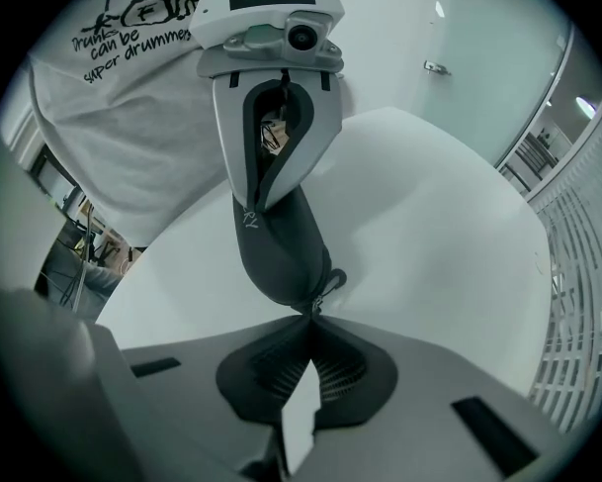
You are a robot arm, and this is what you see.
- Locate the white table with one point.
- (437, 219)
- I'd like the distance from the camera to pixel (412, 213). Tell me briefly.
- Relative to the camera, pixel (412, 213) sits at a depth of 15.8 cm.
